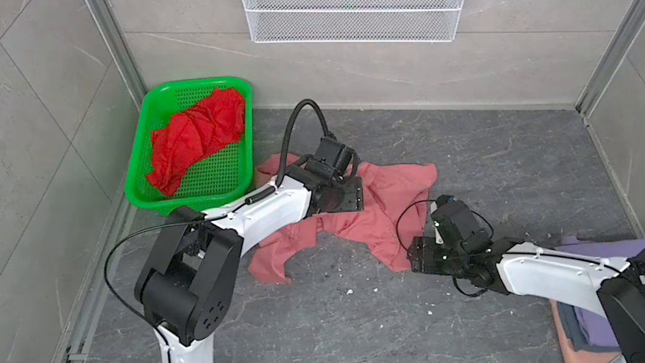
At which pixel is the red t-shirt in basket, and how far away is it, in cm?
(222, 117), 114.7 cm
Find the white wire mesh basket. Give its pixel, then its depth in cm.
(281, 5), 89.8 cm
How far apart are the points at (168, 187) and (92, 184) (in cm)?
16.1
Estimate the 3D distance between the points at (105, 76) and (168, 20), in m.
0.198
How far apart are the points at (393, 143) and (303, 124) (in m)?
0.239
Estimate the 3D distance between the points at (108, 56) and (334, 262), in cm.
71.2
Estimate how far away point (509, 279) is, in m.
0.644
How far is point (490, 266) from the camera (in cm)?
66.7
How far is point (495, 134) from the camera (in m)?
1.182
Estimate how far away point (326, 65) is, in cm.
116.0
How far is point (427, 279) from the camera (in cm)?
93.0
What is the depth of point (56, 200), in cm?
85.7
